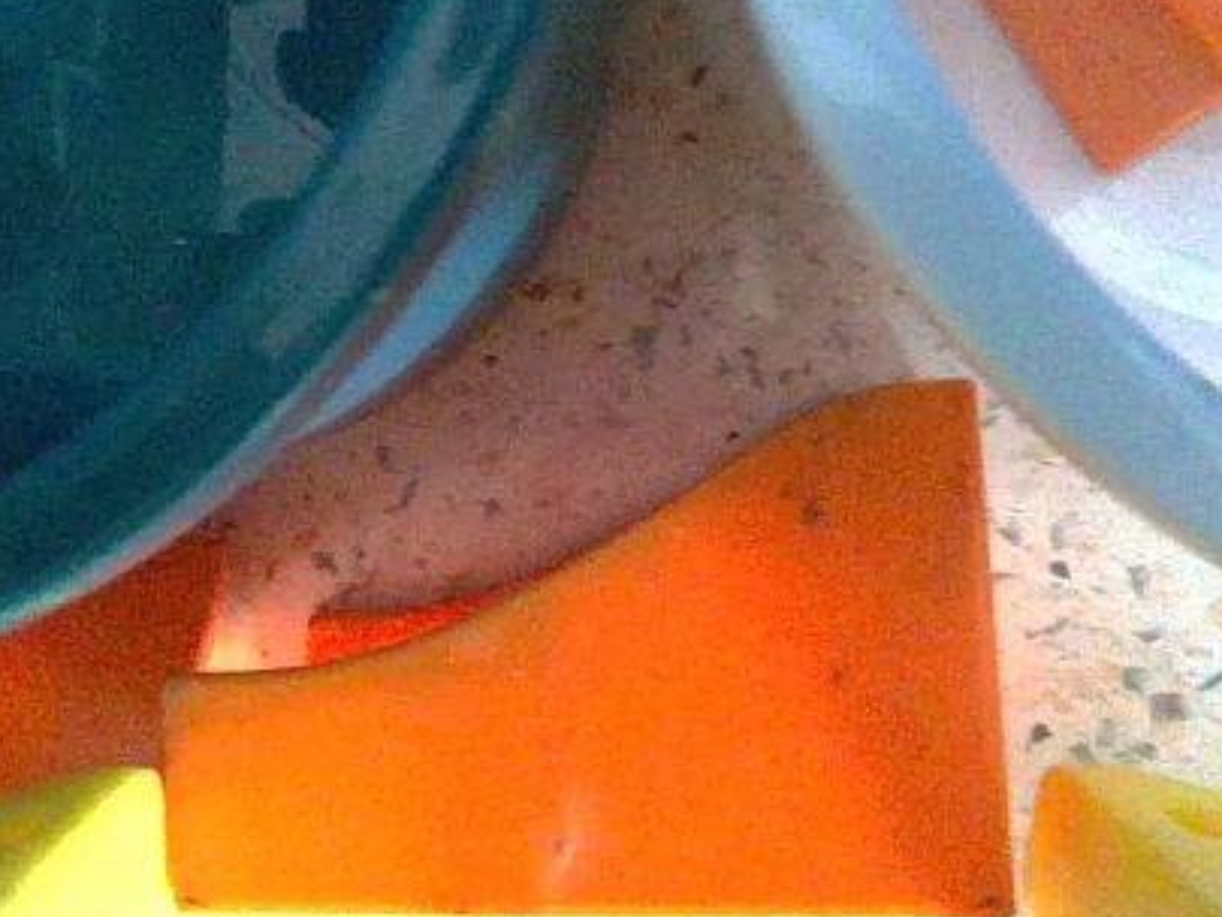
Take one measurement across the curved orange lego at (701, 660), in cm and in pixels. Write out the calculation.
Physical size: about 6.2 cm
Opposite edges: (181, 682), (995, 649)
Apparent size = sqrt((995 - 181)^2 + (682 - 649)^2) = 815 px
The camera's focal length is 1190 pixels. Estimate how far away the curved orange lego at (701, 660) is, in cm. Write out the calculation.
Distance = focal length * physical size / apparent size = 1190 * 6.2 / 815 = 9.1 cm
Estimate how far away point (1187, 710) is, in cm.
10.9
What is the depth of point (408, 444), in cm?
12.2
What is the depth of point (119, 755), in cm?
10.3
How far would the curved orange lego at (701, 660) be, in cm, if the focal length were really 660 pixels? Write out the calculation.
Distance = focal length * physical size / apparent size = 660 * 6.2 / 815 = 5.0 cm
